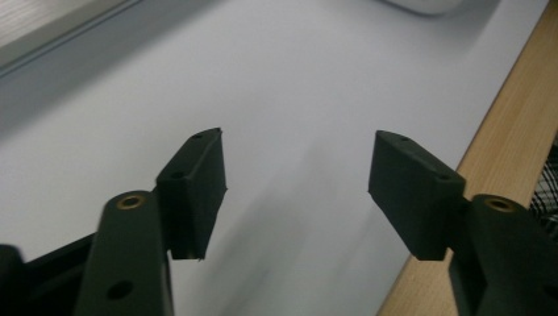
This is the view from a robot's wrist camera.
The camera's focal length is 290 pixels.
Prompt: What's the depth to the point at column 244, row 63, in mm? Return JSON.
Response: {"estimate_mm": 186}

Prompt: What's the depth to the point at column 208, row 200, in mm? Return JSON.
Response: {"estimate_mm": 89}

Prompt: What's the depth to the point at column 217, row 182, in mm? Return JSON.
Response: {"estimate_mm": 100}

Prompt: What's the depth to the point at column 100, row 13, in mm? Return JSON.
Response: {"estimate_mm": 193}

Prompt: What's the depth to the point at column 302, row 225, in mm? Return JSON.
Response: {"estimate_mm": 133}

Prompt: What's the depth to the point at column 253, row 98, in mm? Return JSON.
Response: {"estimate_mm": 172}

